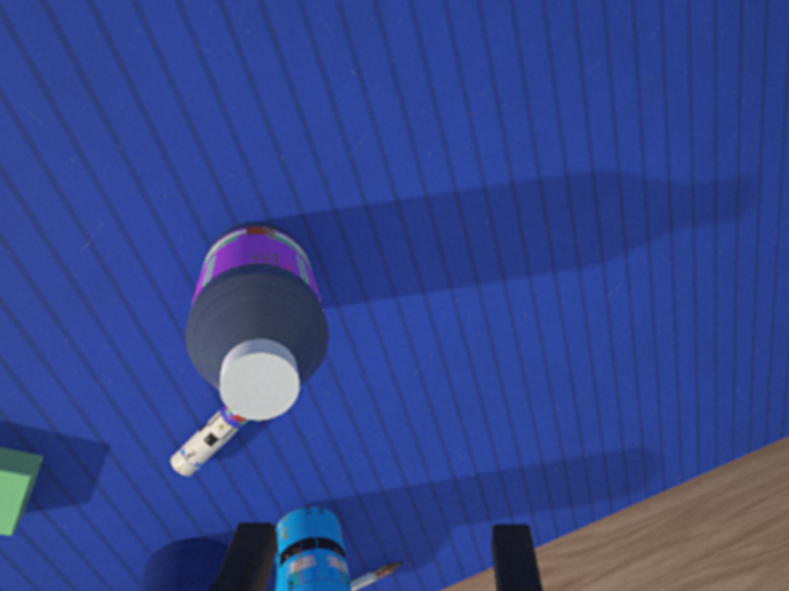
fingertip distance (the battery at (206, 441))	284 millimetres
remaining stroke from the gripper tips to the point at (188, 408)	216 millimetres
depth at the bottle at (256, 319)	224 millimetres
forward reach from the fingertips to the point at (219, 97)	243 millimetres
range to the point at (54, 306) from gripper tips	299 millimetres
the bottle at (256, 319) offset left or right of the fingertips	63 millimetres left
